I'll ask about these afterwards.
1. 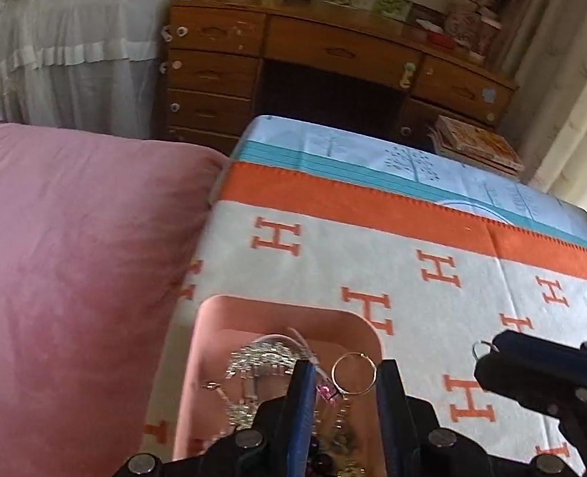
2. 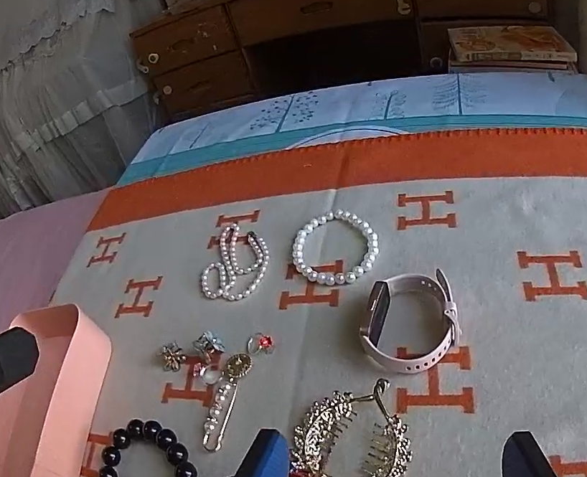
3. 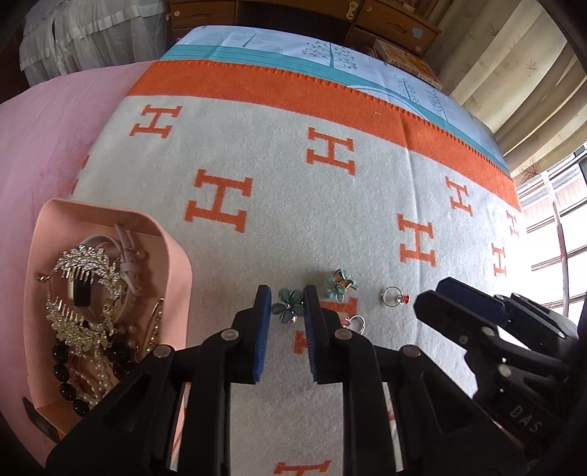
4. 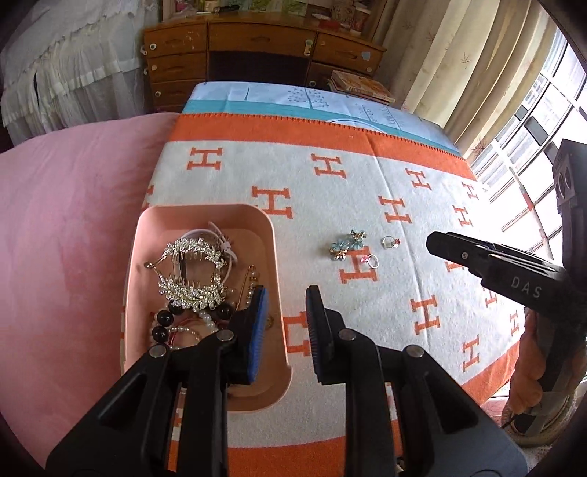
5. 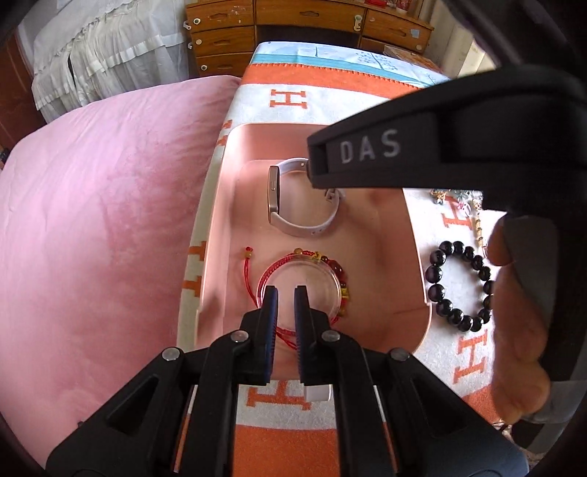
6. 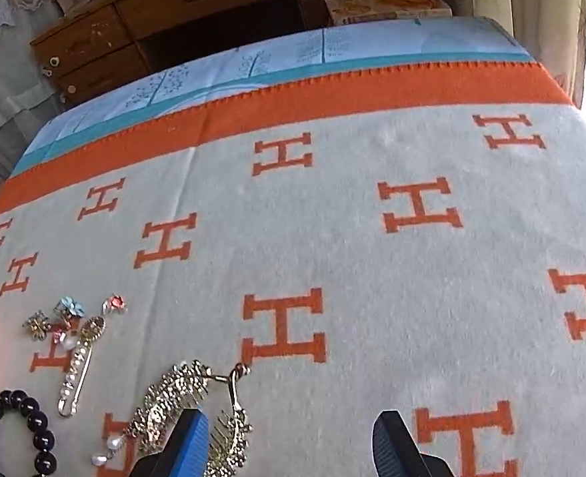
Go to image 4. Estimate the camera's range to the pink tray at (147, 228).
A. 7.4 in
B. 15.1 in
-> A.
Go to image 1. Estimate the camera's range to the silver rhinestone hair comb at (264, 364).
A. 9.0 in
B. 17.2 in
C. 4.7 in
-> A.
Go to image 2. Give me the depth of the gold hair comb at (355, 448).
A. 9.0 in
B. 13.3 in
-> A.
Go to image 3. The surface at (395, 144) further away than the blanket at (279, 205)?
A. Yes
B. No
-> A.
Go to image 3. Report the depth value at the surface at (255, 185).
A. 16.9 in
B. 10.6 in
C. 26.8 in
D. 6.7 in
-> D.
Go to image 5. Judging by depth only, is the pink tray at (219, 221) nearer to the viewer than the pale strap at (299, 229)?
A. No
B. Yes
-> B.
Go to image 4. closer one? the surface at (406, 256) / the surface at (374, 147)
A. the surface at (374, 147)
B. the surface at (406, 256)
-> B.
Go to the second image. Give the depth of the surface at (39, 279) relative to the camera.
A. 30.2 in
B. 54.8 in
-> A.
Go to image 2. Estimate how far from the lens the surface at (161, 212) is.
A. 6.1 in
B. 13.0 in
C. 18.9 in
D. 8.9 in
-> C.
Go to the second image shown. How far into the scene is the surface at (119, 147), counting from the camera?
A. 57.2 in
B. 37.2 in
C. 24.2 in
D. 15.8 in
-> A.
